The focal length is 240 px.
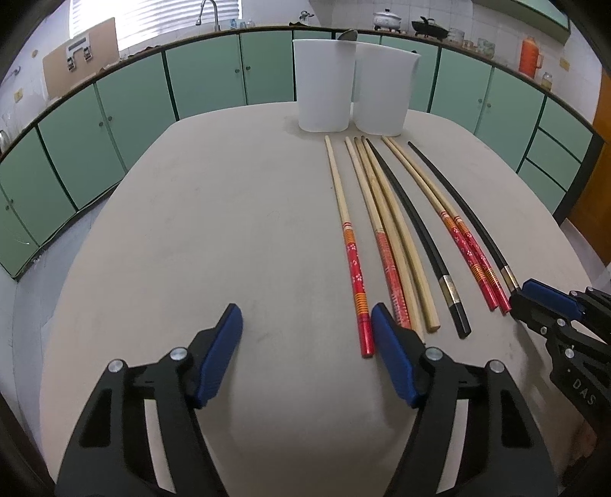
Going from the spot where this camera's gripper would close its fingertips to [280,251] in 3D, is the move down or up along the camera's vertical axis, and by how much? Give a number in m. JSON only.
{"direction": "up", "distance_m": 0.034}

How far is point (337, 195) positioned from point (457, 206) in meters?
0.113

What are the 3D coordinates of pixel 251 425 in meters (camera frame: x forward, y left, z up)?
(0.083, 0.025, -0.079)

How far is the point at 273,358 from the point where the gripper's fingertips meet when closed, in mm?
35

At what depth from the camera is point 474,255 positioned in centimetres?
14.1

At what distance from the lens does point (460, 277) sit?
0.431ft

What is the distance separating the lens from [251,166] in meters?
0.215

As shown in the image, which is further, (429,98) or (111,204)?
(429,98)

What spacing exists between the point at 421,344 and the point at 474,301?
7.3 centimetres

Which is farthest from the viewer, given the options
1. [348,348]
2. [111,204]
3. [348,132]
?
[348,132]

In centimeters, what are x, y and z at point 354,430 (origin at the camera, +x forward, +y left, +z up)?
(8.1, -2.1, -8.0)

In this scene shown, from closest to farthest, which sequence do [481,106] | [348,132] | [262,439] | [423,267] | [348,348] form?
[262,439], [348,348], [423,267], [348,132], [481,106]

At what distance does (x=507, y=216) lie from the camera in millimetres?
172

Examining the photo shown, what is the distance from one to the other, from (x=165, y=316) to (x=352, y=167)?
19.7cm

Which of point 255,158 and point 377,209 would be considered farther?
point 255,158

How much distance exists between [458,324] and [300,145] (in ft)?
0.737

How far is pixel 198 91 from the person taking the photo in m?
1.082

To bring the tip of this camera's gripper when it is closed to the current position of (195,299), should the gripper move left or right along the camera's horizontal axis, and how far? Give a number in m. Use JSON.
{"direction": "left", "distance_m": 0.065}

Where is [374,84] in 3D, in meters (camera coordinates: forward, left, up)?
(0.214, -0.077, 0.192)

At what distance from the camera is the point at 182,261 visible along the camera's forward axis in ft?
0.469

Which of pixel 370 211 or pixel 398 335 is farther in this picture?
pixel 370 211

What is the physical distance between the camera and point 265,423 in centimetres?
8.4

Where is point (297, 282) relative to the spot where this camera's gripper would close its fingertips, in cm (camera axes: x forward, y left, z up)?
(0.2, 0.5, 1.7)

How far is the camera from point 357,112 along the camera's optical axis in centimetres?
25.7

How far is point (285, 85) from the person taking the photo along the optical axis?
57.17 inches

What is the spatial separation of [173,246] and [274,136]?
0.183m

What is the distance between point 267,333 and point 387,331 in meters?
0.059
